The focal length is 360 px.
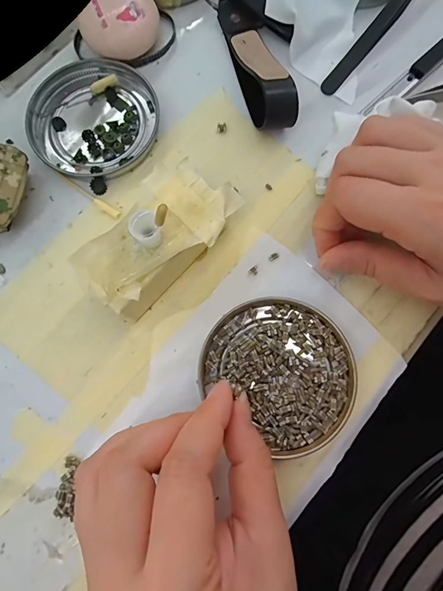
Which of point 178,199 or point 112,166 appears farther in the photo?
point 112,166

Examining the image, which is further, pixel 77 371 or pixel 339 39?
pixel 339 39

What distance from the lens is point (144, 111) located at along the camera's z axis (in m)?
0.228

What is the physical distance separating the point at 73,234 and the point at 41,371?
0.265 feet

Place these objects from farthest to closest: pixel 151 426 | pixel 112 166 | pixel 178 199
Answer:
pixel 112 166
pixel 178 199
pixel 151 426

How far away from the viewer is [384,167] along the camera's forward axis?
167 mm

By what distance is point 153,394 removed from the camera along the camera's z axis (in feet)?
0.635

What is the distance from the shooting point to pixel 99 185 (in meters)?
0.215

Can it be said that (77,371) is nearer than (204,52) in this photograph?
Yes

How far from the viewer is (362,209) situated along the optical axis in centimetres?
16.5

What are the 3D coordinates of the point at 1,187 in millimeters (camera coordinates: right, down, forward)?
(-121, -59, 198)

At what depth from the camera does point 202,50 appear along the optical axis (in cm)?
23.8

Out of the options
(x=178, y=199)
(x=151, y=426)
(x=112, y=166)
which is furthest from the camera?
(x=112, y=166)

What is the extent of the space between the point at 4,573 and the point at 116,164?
8.94 inches

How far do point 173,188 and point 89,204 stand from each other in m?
0.064

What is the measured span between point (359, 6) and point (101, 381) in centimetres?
28.7

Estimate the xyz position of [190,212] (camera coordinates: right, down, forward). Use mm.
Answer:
(-15, -42, 179)

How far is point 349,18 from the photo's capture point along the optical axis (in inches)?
9.18

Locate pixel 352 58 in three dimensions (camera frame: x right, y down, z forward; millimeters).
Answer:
(84, -152, 231)

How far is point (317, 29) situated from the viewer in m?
0.227

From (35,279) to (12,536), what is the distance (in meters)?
0.134

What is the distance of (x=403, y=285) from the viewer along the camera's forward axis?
0.182 m

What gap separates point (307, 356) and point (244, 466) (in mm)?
68
